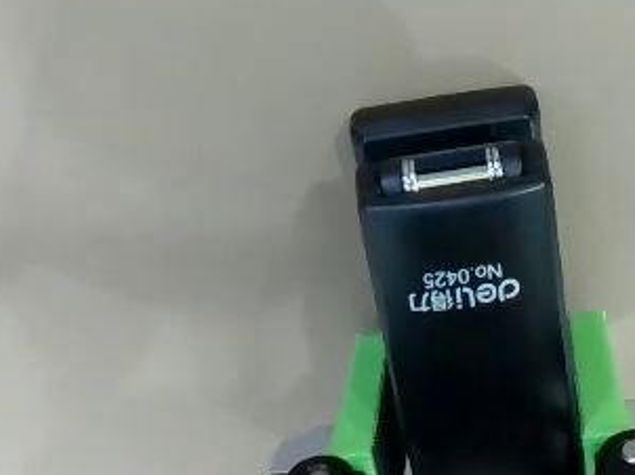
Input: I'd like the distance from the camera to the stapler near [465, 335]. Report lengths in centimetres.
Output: roughly 11.1 cm
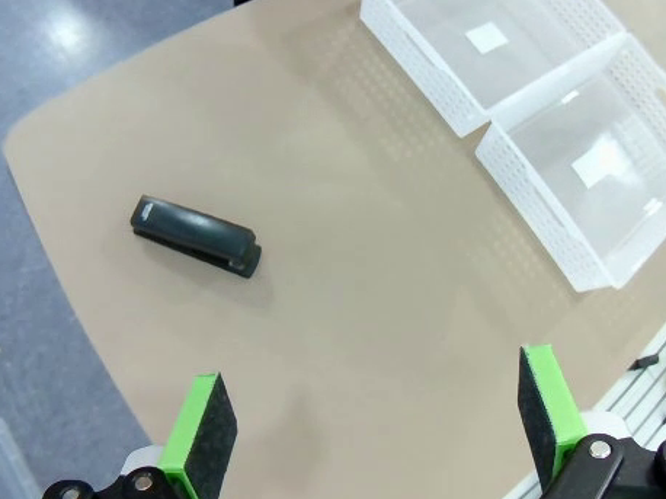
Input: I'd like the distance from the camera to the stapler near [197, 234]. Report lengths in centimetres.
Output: roughly 43.3 cm
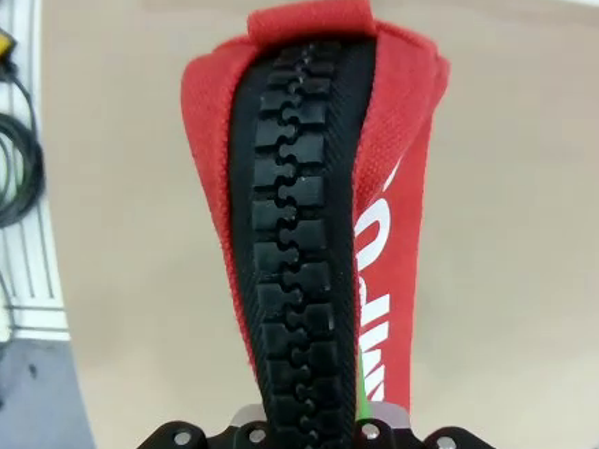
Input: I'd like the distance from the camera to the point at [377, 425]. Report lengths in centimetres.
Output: roughly 10.3 cm
